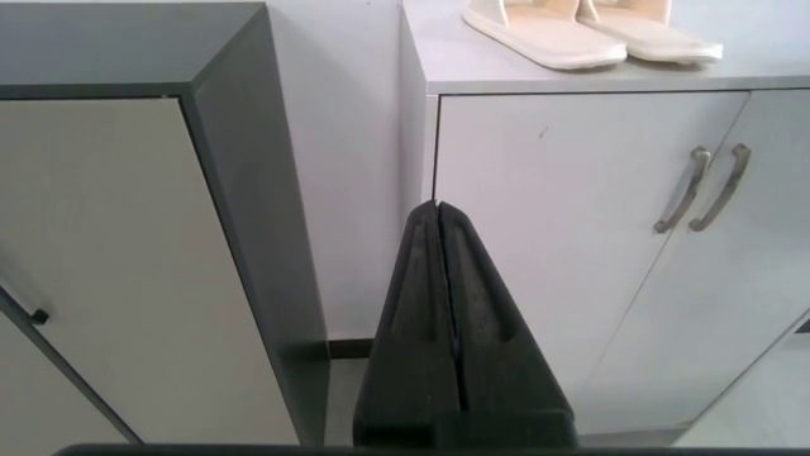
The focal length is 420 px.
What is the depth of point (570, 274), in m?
0.40
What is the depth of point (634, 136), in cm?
30.0
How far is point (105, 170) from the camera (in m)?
0.30
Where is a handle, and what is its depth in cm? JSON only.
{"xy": [741, 152], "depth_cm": 31.3}
